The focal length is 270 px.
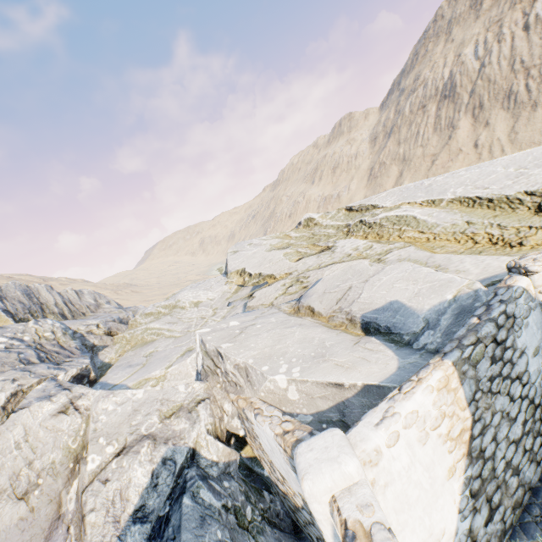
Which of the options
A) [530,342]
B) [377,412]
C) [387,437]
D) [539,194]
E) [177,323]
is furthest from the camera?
[177,323]

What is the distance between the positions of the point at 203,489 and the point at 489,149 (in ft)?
152

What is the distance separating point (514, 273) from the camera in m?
5.76

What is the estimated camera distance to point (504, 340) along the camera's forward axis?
191 inches

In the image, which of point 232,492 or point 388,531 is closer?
point 388,531

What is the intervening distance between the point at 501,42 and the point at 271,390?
198 feet

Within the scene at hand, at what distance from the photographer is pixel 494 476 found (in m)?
4.31

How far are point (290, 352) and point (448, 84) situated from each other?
61.5 metres

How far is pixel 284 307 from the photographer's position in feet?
29.1

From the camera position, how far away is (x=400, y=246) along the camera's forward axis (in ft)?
33.0

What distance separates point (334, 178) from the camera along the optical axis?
7556cm

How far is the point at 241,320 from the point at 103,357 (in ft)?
35.8

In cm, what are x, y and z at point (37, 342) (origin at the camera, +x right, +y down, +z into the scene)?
(-1075, 330, 1249)

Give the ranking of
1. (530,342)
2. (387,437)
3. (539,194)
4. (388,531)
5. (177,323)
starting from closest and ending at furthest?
(388,531) < (387,437) < (530,342) < (539,194) < (177,323)

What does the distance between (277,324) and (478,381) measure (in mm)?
4286

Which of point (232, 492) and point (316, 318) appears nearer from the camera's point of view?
point (232, 492)

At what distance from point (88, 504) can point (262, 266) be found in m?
10.3

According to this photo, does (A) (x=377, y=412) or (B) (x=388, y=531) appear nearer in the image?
(B) (x=388, y=531)

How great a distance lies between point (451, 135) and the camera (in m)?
42.1

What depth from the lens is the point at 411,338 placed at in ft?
19.3

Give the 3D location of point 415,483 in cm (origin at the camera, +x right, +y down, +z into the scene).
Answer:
(191, 281, 359)

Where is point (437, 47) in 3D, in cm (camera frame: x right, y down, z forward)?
(3684, -4959, 6000)

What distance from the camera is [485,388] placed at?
4469mm
